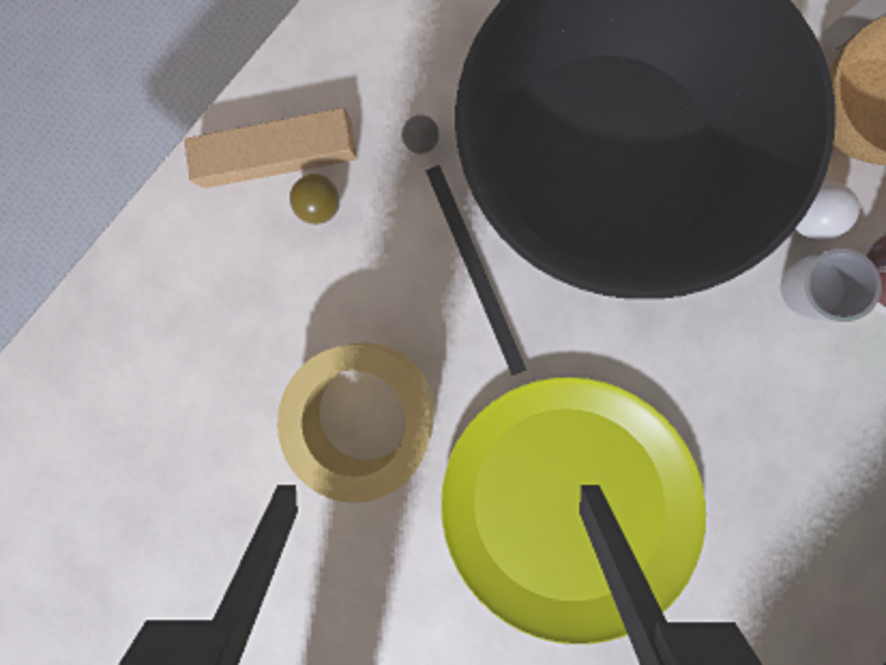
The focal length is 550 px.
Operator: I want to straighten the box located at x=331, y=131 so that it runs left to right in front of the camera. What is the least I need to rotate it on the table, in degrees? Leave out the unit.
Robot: 10
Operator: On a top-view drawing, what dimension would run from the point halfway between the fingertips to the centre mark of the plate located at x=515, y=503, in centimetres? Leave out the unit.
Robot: 12.4
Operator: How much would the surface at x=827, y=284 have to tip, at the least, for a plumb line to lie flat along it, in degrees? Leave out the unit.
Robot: 90
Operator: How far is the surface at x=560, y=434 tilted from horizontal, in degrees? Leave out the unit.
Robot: 0
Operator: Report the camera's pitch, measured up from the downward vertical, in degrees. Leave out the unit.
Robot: 3
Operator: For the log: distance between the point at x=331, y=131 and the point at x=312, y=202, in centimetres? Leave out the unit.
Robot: 6.1
